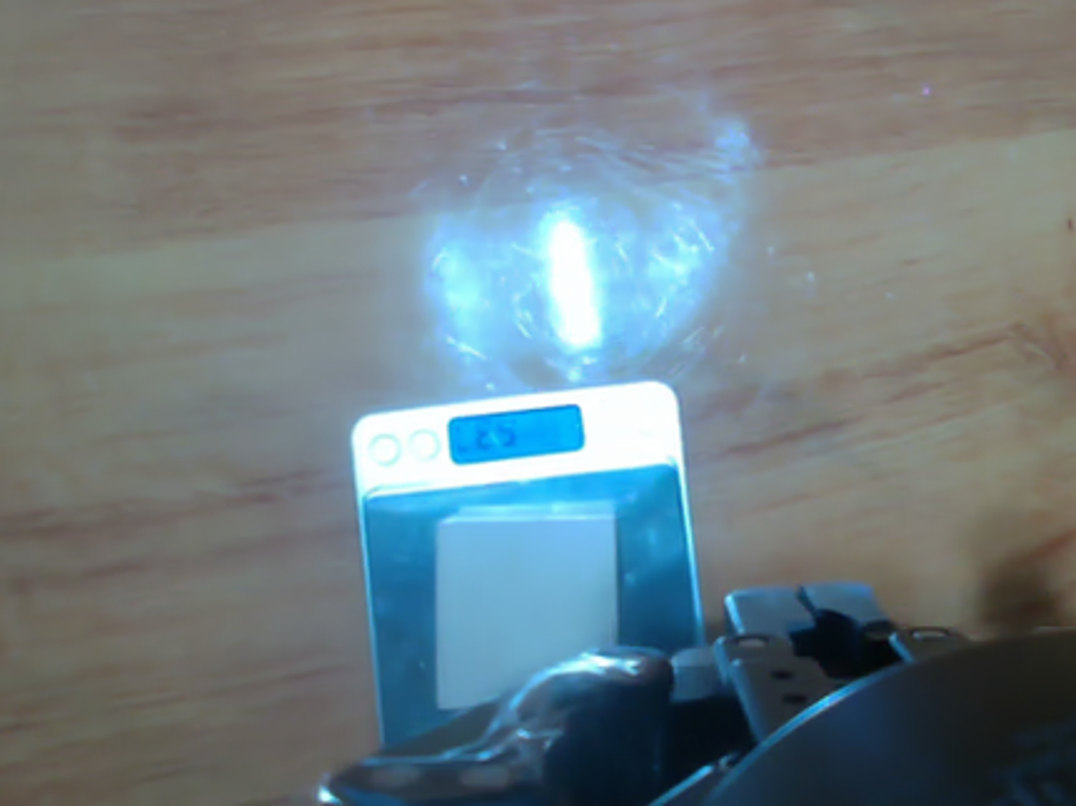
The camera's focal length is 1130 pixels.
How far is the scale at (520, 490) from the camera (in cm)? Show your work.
Actual span ≈ 10.4 cm
Opposite edges: (365, 580), (693, 543)
Span in pixels = √((693 − 365)² + (580 − 543)²) = 330 px
Distance = focal length × actual span ÷ span in pixels = 1130 × 10.4 ÷ 330 = 35.6 cm
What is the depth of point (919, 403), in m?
0.375
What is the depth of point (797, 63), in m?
0.382
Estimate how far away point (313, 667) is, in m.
0.369
